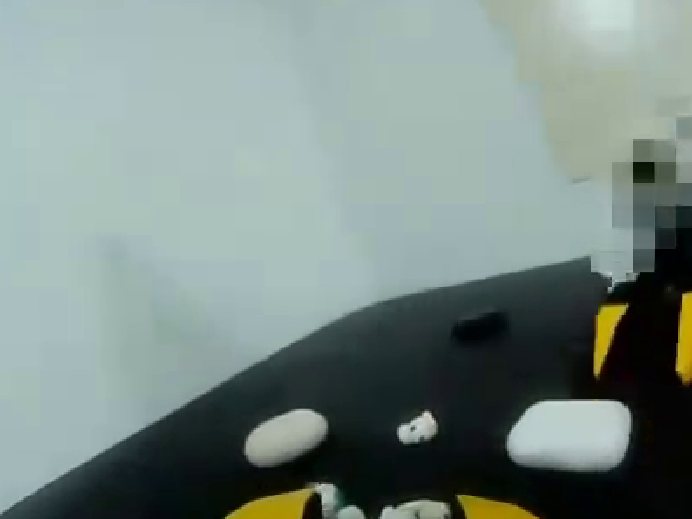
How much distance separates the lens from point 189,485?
0.233m

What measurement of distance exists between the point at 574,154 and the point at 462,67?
0.304m

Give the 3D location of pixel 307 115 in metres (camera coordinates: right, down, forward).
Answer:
(-0.108, -0.388, 0.938)

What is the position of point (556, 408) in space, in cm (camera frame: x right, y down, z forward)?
(10.1, 6.9, 14.6)

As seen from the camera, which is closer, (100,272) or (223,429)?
(223,429)

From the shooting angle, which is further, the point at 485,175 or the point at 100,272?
the point at 485,175

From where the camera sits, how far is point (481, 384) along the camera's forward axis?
253mm

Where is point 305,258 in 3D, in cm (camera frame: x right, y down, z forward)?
(-8.9, -0.3, 82.3)

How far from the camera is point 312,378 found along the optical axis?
0.427m

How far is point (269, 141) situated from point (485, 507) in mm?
846

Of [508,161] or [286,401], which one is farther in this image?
[508,161]

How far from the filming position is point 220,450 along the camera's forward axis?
0.952 ft

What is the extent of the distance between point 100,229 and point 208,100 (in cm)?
37.2

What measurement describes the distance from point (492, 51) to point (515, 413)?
0.754 metres

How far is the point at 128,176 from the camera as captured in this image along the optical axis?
554 millimetres

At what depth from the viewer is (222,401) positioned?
1.509 ft

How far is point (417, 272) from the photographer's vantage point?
0.884 m

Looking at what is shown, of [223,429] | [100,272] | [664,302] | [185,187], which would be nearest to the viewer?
[664,302]

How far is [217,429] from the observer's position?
1.145ft

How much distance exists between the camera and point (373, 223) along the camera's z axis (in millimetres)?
922

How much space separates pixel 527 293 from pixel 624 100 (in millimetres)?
470

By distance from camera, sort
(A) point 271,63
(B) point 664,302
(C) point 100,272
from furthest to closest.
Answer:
(A) point 271,63 > (C) point 100,272 > (B) point 664,302

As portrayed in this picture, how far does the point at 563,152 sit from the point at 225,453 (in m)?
0.752
